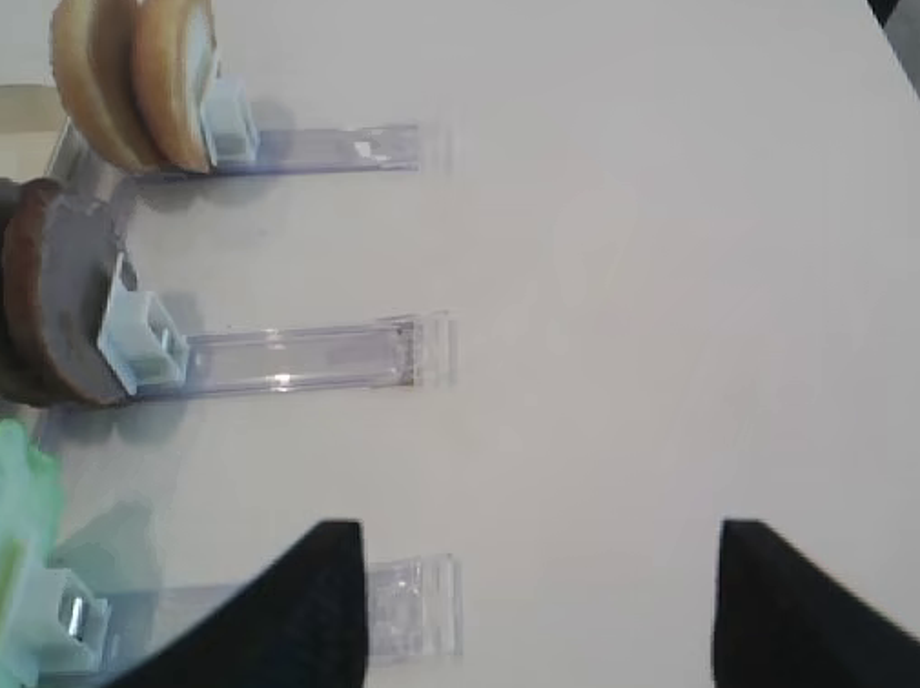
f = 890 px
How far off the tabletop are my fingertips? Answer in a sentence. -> The drop is 203mm.
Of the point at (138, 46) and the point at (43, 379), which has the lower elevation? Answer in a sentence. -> The point at (43, 379) is lower.
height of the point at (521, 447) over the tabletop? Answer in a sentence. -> It's 0mm up.
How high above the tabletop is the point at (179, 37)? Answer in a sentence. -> It's 83mm up.
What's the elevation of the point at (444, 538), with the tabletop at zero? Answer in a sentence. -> Its height is 0mm.
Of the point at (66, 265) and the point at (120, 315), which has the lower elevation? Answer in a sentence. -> The point at (120, 315) is lower.
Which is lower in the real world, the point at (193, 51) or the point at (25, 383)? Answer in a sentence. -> It's the point at (25, 383).
